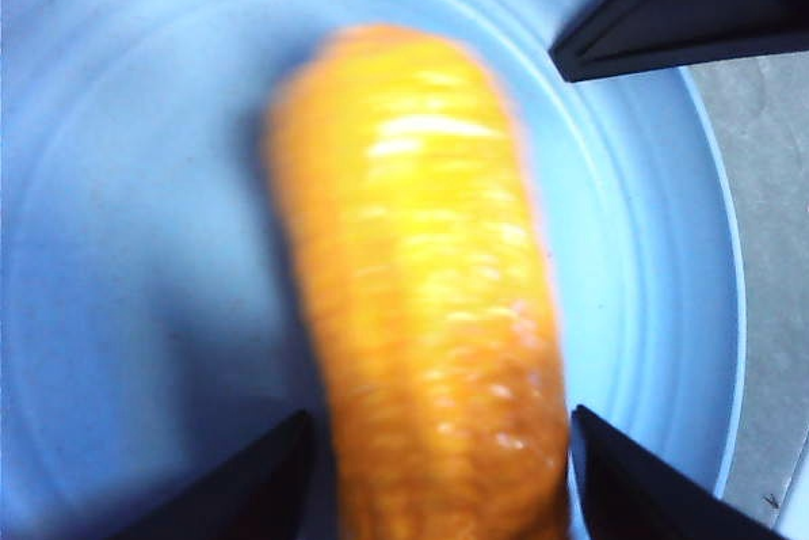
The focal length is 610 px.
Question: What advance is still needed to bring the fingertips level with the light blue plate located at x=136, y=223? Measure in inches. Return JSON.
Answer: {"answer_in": 1.0}

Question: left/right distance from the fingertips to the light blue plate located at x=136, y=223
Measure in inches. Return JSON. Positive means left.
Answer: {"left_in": 2.7}

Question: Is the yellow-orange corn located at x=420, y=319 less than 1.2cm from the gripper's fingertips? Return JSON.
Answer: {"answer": false}

